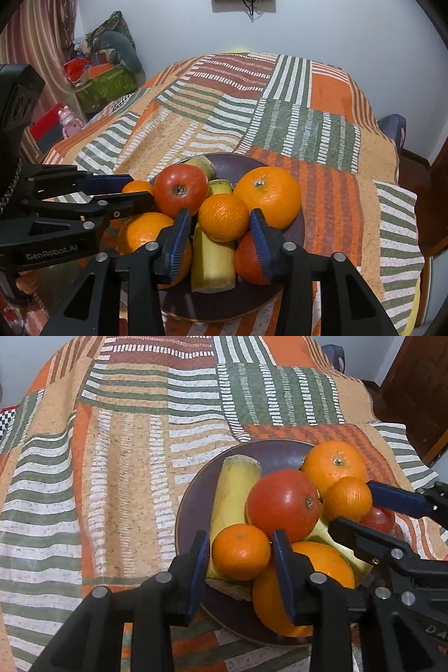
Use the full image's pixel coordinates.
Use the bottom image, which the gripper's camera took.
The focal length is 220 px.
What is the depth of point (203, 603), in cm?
13.6
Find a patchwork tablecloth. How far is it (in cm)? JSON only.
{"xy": [99, 450], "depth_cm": 17.4}
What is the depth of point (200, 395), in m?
0.292
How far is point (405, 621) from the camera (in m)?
0.046
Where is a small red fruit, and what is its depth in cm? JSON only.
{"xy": [379, 518], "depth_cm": 15.0}
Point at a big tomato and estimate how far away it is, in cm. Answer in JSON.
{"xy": [283, 504], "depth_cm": 12.5}
